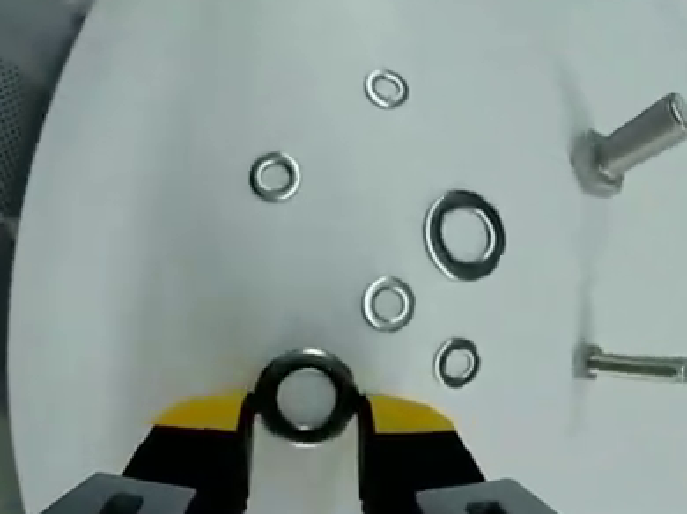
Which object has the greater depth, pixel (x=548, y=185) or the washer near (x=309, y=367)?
Pixel (x=548, y=185)
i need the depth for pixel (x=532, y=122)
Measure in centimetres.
15.6 cm
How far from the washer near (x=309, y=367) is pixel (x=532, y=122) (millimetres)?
148 mm
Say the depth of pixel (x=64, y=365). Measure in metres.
0.114 m
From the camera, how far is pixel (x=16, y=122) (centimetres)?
12.5 cm
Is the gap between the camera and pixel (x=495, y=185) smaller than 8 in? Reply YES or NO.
YES
